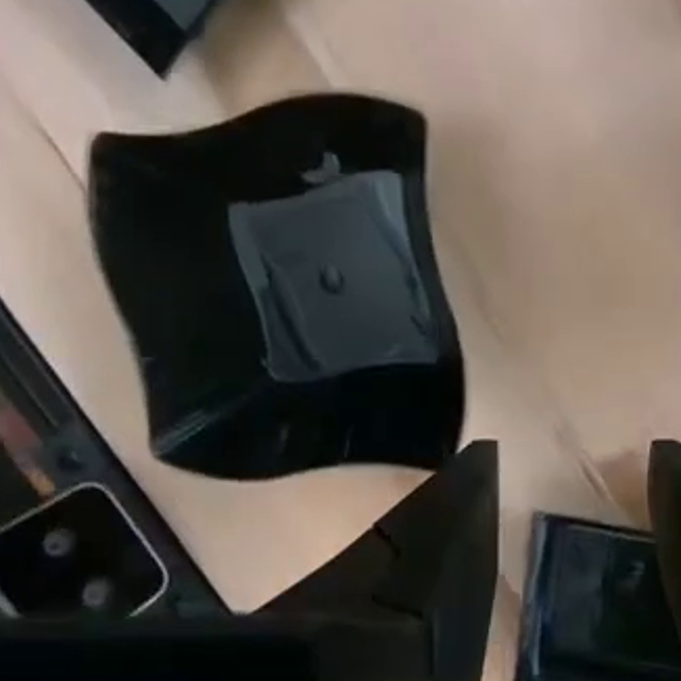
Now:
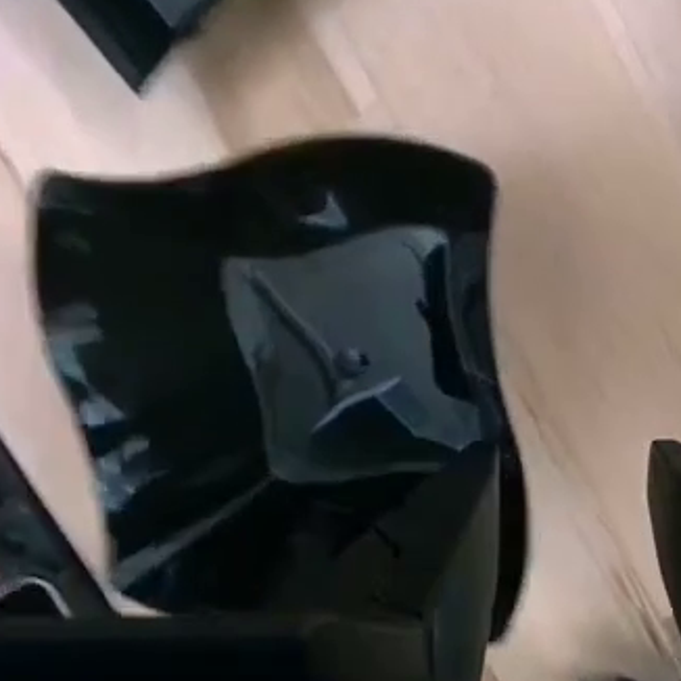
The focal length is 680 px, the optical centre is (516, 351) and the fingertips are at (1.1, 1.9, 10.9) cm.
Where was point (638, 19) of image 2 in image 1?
[536, 5]
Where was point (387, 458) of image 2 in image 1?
[362, 358]
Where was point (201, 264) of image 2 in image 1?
[213, 208]
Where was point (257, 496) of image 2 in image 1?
[261, 393]
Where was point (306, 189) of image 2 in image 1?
[288, 141]
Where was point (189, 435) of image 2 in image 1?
[208, 345]
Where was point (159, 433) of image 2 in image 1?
[186, 344]
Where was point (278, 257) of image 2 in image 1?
[271, 201]
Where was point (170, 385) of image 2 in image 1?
[193, 307]
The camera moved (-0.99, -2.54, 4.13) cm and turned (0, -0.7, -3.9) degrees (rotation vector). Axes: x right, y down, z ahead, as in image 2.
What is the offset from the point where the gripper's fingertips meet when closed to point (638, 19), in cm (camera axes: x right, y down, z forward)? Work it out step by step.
In image 1: (536, 5)
Lens distortion: small
Without the rotation = (536, 5) rotated by (0, 0.7, 3.9) degrees = (568, 7)
Parallax in x = 568 - 638 = -70 px
Pixels from centre = 568 - 516 = 52 px
Depth = (focal length * move right - pixels from centre * move ahead) / parallax = (680 * (-0.99) - 52 * 4.13) / (-70) = (-673.2 - 214.76) / (-70) = -887.96 / (-70) = 12.7 cm
Right of the camera = (x - centre x) * depth / focal length = (638 - 516) * 12.7 / 680 = 2.3 cm
Down from the camera = (y - centre y) * depth / focal length = (19 - 351) * 12.7 / 680 = -6.2 cm
Offset = (right, down, depth) - fingertips = (2.3, -6.2, 12.7) - (1.1, 1.9, 10.9) = (1.2, -8.1, 1.8) cm
Between the fingers? no
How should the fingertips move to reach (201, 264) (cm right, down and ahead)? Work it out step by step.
In image 1: (213, 208)
Lens distortion: small
Without the rotation = (213, 208) rotated by (0, 0.7, 3.9) degrees = (233, 189)
Parallax in y = 189 - 264 = -75 px
Pixels from centre = 189 - 351 = -162 px
Depth = (focal length * move down - pixels from centre * move ahead) / parallax = (680 * (-2.54) - (-162) * 4.13) / (-75) = (-1727.2 - (-669.06)) / (-75) = -1058.14 / (-75) = 14.1 cm
Right of the camera = (x - centre x) * depth / focal length = (201 - 516) * 14.1 / 680 = -6.5 cm
Down from the camera = (y - centre y) * depth / focal length = (264 - 351) * 14.1 / 680 = -1.8 cm
Offset = (right, down, depth) - fingertips = (-6.5, -1.8, 14.1) - (1.1, 1.9, 10.9) = (-7.6, -3.7, 3.2) cm
Between the fingers? no
